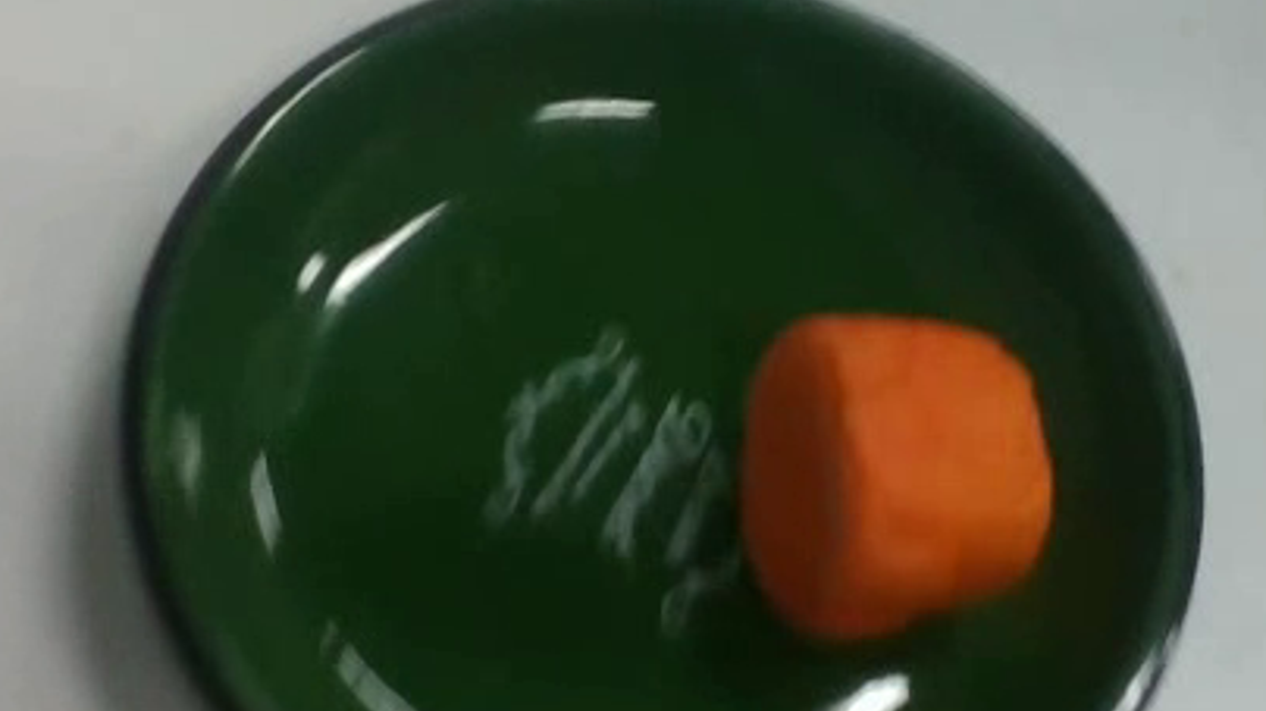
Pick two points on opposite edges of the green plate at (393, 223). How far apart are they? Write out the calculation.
Physical size ≈ 21.9 cm
Opposite edges: (167, 225), (1153, 675)
Size in the image = √((1153 − 167)² + (675 − 225)²) = 1084 px
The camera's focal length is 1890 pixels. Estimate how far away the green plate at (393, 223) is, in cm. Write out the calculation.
Distance from the camera = focal length × physical size ÷ size in the image = 1890 × 21.9 ÷ 1084 = 38.2 cm
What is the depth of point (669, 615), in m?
0.40
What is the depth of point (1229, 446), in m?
0.44
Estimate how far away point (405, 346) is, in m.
0.42
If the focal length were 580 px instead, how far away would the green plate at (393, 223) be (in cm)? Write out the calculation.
Distance from the camera = focal length × physical size ÷ size in the image = 580 × 21.9 ÷ 1084 = 11.7 cm
